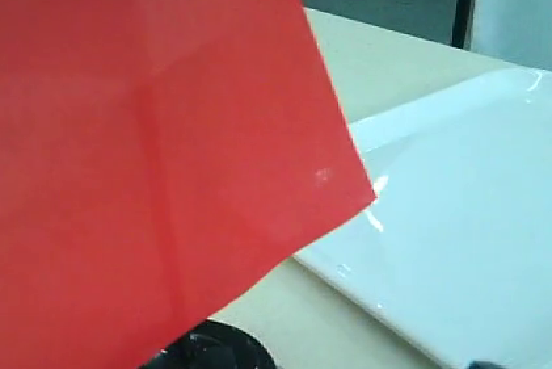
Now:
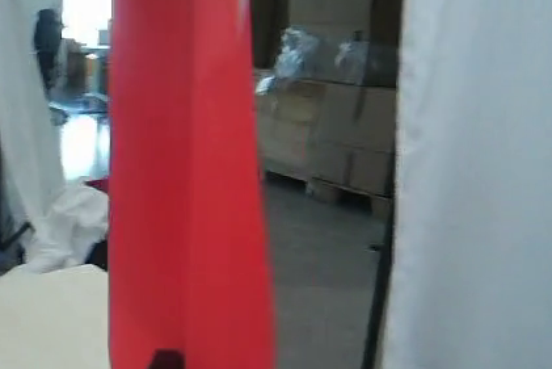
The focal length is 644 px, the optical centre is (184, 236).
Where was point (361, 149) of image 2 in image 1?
out of view
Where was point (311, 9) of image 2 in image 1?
out of view
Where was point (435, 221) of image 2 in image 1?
out of view
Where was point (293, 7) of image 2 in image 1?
out of view
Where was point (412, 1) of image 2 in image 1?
out of view
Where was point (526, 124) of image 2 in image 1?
out of view
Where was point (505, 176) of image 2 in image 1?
out of view
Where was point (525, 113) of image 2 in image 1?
out of view
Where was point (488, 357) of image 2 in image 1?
out of view
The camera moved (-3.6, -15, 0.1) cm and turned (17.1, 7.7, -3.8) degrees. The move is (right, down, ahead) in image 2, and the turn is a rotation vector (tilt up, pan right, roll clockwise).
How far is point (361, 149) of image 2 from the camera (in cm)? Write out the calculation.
Match in image 1: out of view, so can't triangulate
Estimated depth ≈ 431.8 cm
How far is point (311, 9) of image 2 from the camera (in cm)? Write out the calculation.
Match in image 1: out of view, so can't triangulate
Estimated depth ≈ 461.1 cm
